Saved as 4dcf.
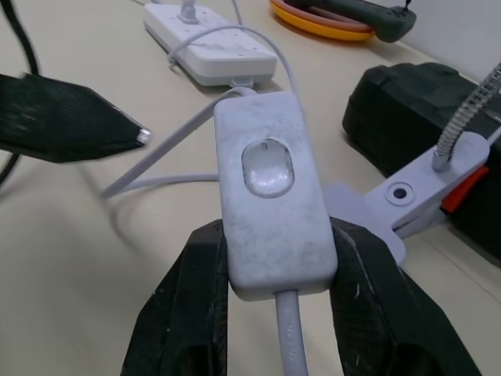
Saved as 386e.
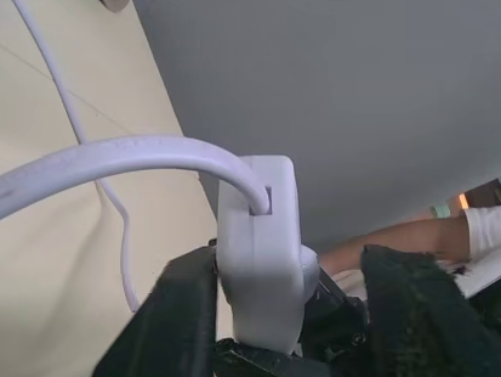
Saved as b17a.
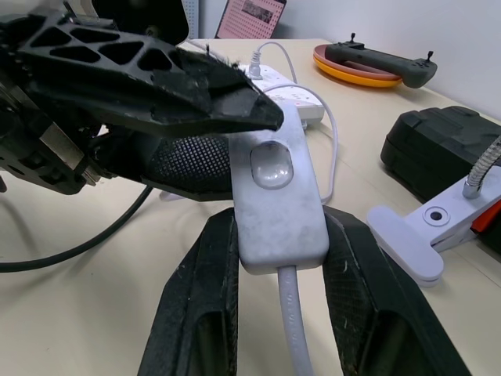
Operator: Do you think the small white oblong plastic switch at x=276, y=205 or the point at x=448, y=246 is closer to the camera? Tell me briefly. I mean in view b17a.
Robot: Going with the small white oblong plastic switch at x=276, y=205.
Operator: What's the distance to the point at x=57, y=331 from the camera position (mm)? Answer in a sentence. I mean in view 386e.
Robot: The depth is 229 mm.
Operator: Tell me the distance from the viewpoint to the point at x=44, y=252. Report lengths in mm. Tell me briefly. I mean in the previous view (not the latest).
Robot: Roughly 249 mm.
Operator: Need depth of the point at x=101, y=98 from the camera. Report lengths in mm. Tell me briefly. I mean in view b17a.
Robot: Around 77 mm.
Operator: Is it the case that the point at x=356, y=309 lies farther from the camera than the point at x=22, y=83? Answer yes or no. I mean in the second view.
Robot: no
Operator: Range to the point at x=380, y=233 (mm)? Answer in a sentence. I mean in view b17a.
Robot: It's roughly 255 mm from the lens.
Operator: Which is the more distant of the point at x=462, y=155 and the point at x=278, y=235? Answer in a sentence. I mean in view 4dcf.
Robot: It would be the point at x=462, y=155.
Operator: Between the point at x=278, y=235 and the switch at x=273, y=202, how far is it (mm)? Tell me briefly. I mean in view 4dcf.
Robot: Around 8 mm.
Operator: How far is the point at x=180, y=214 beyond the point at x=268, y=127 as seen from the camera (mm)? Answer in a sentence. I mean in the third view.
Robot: The point at x=180, y=214 sits 164 mm further back.
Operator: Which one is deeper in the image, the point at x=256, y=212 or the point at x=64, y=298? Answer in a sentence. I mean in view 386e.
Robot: The point at x=64, y=298 sits farther back.
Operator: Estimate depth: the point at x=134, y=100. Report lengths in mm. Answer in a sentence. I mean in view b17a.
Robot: I'd estimate 76 mm.
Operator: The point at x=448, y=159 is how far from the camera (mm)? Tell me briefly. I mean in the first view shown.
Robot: 238 mm.
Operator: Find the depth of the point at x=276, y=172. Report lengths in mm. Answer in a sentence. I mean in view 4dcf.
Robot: The point at x=276, y=172 sits about 91 mm away.
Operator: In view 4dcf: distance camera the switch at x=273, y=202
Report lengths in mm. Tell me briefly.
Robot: Depth: 86 mm.
